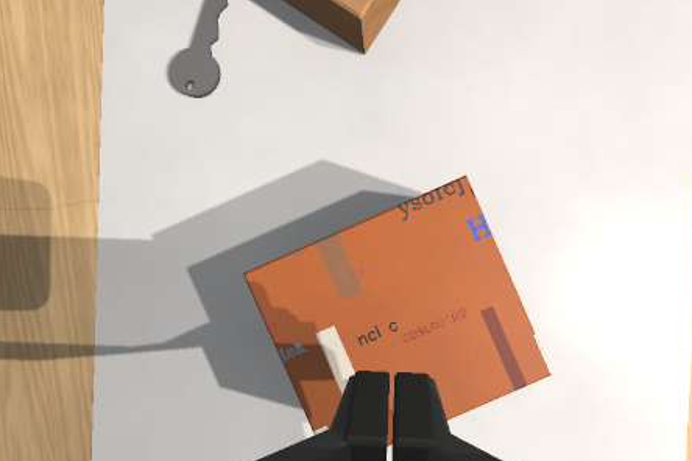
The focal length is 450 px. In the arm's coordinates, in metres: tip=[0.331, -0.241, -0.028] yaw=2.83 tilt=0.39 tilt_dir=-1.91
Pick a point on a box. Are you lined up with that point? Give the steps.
Box: pixel (401, 307)
Going straight down, the gripper lands at: (391, 367)
Gap right in the image ≈ 0.002 m
Gap up in the image ≈ 0.019 m
Image right, in the arm's axes = (cos(yaw), sin(yaw)) = (cos(2.83), sin(2.83)) = (-0.952, 0.307)
Image up, in the arm's axes = (-sin(yaw), cos(yaw)) = (-0.307, -0.952)
Move = gap right * image right + gap up * image up = 0.002 * (-0.952, 0.307) + 0.019 * (-0.307, -0.952) = (-0.008, -0.017) m
New position = tip + move = (0.331, -0.241) + (-0.008, -0.017) = (0.323, -0.258) m
Distance to move = sqrt((-0.008)^2 + (-0.017)^2) = 0.019 m
Lined up (within 0.02 m)? 0.019 < 0.02, so yes
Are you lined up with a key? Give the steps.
Key: pixel (208, 33)
Going straight down, the gripper lands at: (391, 367)
Gap right in the image ≈ -0.078 m
Gap up in the image ≈ 0.121 m
Image right, in the arm's axes = (cos(yaw), sin(yaw)) = (cos(2.83), sin(2.83)) = (-0.952, 0.307)
Image up, in the arm's axes = (-sin(yaw), cos(yaw)) = (-0.307, -0.952)
Move = gap right * image right + gap up * image up = -0.078 * (-0.952, 0.307) + 0.121 * (-0.307, -0.952) = (0.037, -0.139) m
New position = tip + move = (0.331, -0.241) + (0.037, -0.139) = (0.368, -0.380) m
Distance to move = sqrt(0.037^2 + (-0.139)^2) = 0.144 m
Lined up (within 0.02 m)? 0.144 >= 0.02, so no
